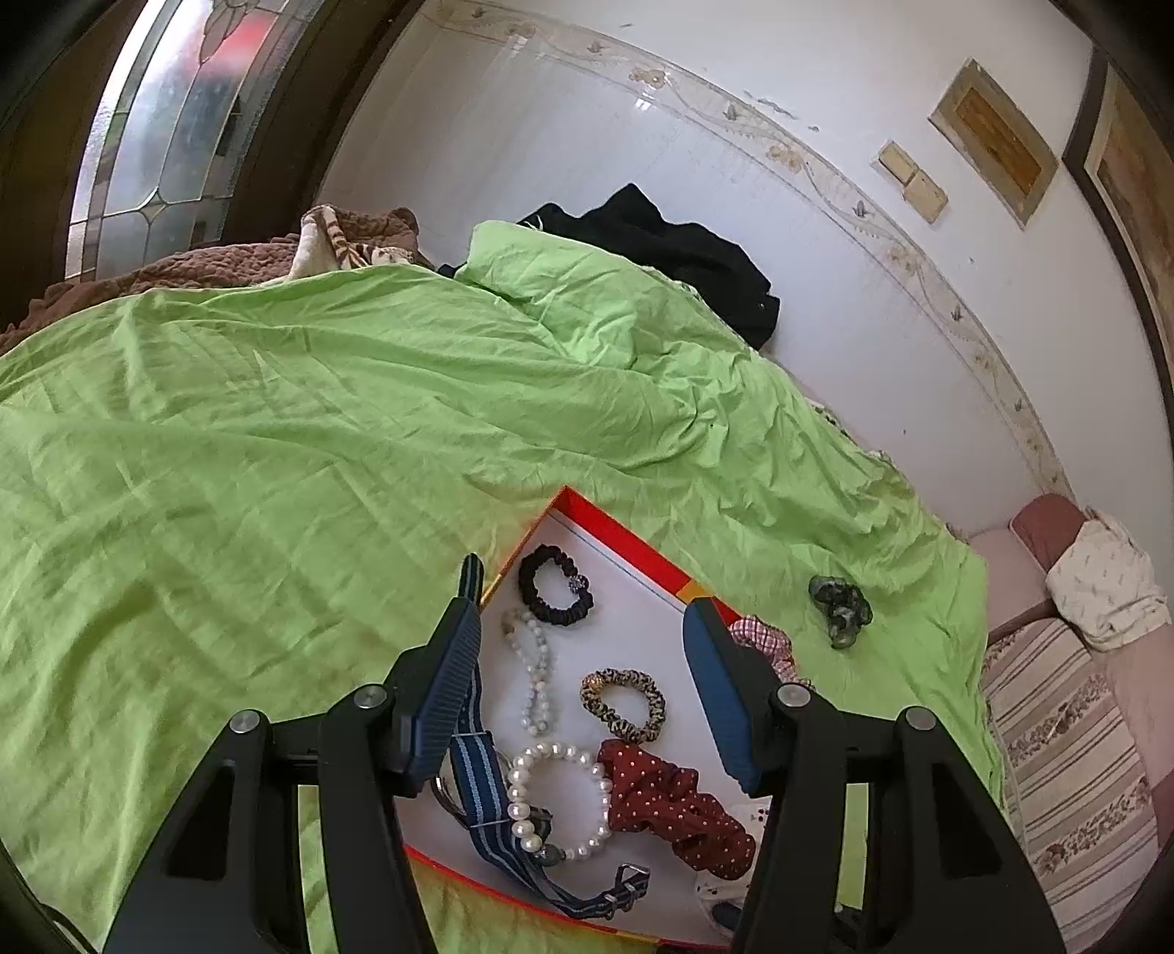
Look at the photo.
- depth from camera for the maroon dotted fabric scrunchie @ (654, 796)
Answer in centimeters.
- Close to 18.7 cm.
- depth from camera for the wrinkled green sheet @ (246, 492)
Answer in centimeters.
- Close to 19.1 cm.
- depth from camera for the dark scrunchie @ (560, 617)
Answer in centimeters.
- Close to 27.0 cm.
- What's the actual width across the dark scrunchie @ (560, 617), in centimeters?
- Around 5.4 cm, I'd say.
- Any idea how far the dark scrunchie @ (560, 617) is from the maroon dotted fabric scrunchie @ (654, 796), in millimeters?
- Roughly 123 mm.
